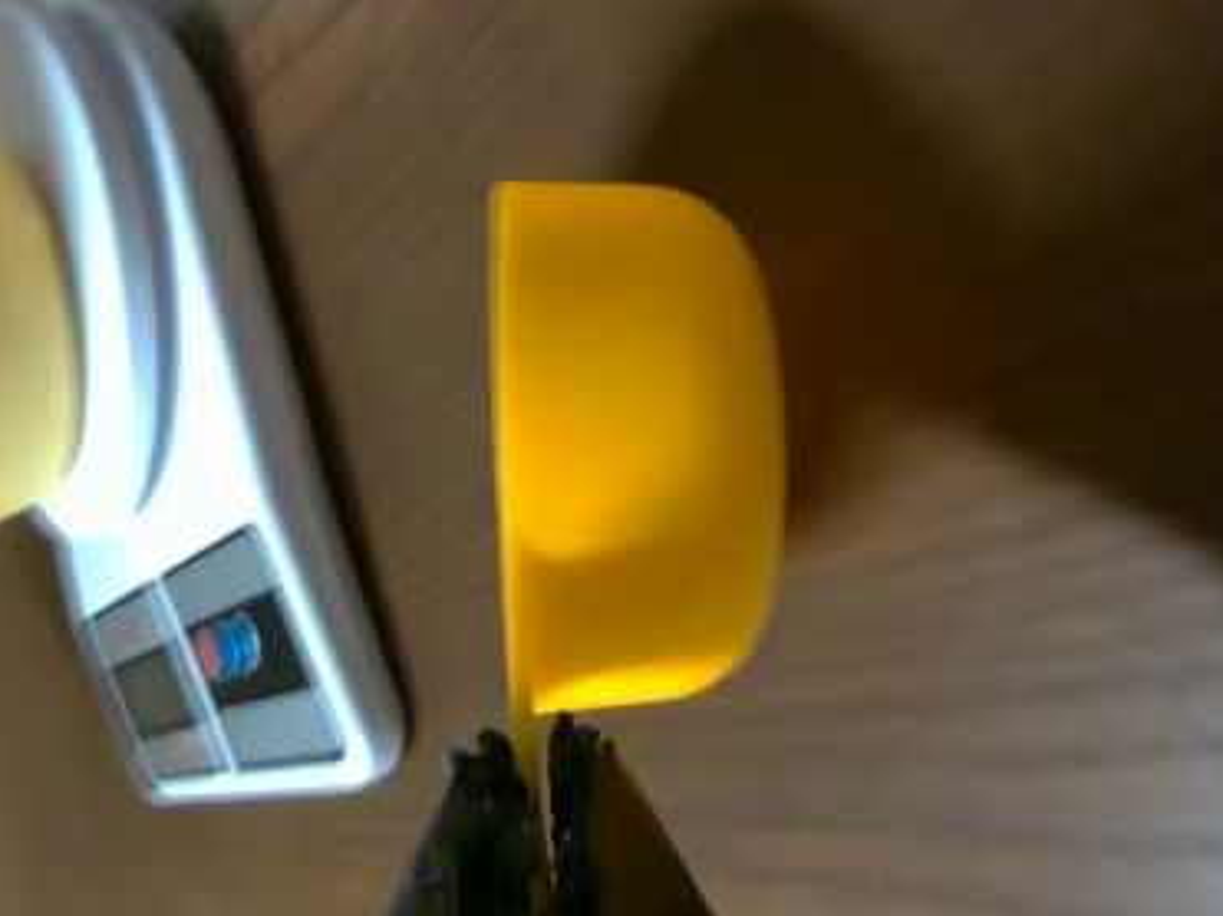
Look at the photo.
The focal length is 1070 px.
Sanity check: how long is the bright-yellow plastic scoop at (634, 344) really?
0.055 meters.

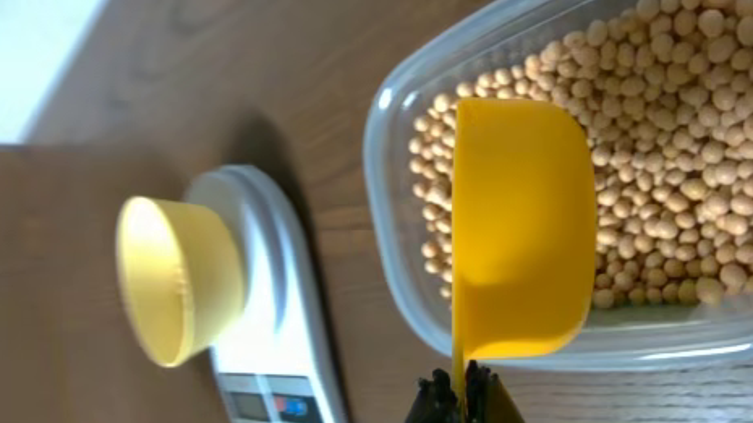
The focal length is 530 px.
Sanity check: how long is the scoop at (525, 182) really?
0.055 meters.

